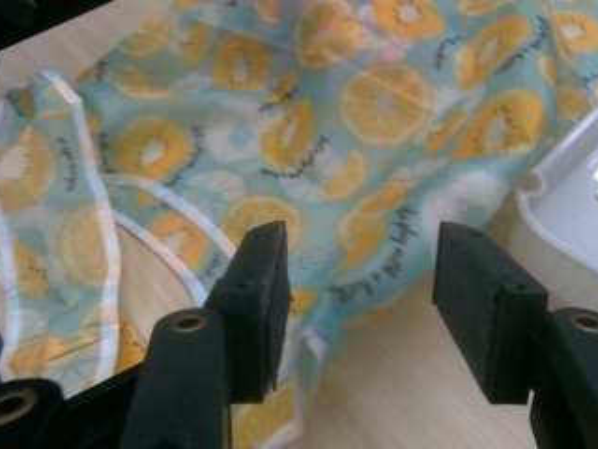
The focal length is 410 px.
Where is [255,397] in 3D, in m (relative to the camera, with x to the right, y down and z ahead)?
(-0.008, 0.031, 0.074)

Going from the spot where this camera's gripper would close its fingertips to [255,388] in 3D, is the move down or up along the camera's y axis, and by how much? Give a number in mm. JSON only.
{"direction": "down", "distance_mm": 23}

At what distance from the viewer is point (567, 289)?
0.575 ft

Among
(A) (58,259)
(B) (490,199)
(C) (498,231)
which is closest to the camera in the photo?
(B) (490,199)

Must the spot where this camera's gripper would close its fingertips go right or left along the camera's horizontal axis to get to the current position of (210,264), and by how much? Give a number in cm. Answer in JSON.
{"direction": "left", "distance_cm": 6.5}

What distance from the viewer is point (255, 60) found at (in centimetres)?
28.6

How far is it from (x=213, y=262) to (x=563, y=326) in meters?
0.189

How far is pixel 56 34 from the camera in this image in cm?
42.7

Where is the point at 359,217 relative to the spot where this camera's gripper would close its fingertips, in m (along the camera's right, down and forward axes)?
(0.018, -0.010, 0.110)

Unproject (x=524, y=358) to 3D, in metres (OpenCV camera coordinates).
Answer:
(0.040, 0.024, 0.070)

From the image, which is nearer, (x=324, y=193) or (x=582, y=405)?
(x=582, y=405)

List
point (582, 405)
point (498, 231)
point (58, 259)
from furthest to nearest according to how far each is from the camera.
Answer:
point (58, 259) → point (498, 231) → point (582, 405)

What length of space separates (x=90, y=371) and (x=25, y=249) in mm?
97

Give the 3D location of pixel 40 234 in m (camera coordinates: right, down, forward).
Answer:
(-0.158, 0.006, 0.259)

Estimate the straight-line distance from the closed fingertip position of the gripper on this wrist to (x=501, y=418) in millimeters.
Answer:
116

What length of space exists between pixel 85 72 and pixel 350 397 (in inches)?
11.40

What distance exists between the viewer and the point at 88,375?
0.207 m

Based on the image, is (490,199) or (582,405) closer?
(582,405)

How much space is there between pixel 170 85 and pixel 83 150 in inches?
3.16

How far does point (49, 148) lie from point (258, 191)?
0.440 ft

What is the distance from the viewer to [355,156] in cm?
24.4

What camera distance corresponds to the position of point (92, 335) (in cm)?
22.0

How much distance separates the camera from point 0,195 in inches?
10.41

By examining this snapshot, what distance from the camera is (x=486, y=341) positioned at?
0.239ft

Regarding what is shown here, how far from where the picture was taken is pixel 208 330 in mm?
66

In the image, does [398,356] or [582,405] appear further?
[398,356]

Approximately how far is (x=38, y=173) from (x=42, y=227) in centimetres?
3.4
